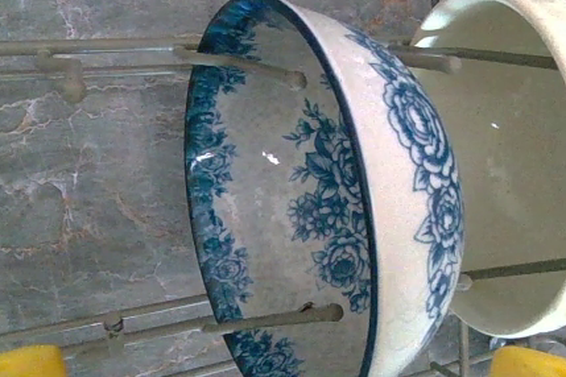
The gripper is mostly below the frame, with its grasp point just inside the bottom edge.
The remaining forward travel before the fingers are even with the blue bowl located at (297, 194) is 3.9in.
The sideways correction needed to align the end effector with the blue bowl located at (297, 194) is 0.3in to the right.
